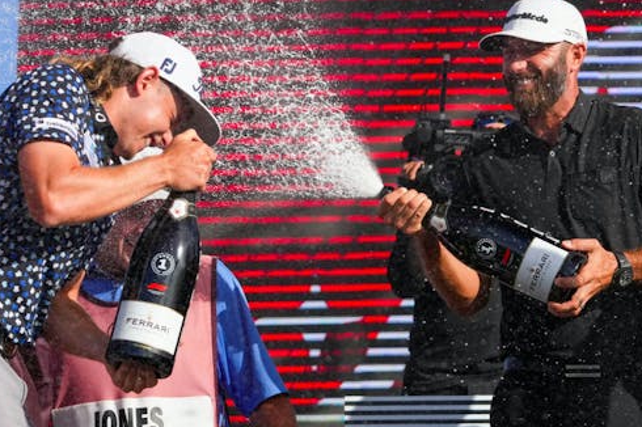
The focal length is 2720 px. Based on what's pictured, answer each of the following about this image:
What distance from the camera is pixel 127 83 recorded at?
22.6 ft

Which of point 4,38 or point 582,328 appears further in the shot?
point 4,38

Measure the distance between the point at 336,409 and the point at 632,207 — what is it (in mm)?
6024

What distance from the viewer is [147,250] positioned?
6757mm

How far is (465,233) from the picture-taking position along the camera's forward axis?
25.4ft

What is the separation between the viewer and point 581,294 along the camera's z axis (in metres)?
7.13

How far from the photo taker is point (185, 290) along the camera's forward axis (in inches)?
261

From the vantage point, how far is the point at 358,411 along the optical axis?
28.1ft

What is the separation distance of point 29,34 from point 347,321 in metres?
2.16

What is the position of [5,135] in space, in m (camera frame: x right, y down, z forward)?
(-0.71, -0.18, 6.17)

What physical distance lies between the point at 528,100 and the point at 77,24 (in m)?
5.90

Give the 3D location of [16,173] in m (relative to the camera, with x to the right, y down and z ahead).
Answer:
(-0.69, -0.09, 6.15)

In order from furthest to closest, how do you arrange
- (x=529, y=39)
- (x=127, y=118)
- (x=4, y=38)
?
(x=4, y=38), (x=529, y=39), (x=127, y=118)

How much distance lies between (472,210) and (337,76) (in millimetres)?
5922

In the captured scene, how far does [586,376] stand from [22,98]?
2020 millimetres

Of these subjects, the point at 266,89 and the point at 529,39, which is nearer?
the point at 529,39

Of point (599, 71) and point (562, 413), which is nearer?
point (562, 413)

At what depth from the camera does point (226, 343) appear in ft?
23.4

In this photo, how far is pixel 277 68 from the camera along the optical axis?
13674 mm

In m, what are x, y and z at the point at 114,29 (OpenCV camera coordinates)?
(-1.03, -0.92, 13.61)

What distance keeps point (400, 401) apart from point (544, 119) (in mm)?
1045

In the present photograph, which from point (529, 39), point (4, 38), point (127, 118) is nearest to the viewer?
point (127, 118)

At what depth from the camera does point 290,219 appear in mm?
13875
